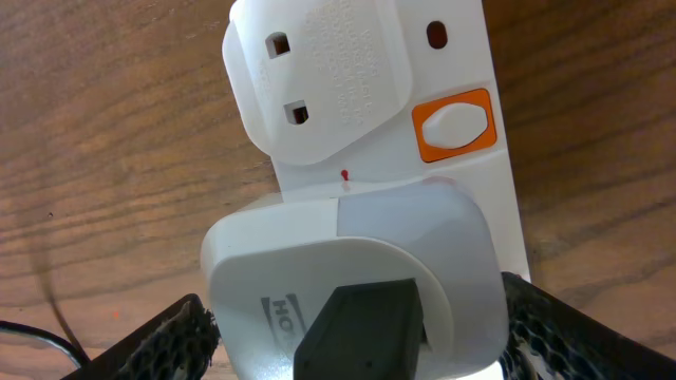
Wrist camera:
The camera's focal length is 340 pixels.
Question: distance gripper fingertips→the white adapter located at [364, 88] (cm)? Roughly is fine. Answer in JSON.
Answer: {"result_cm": 6}

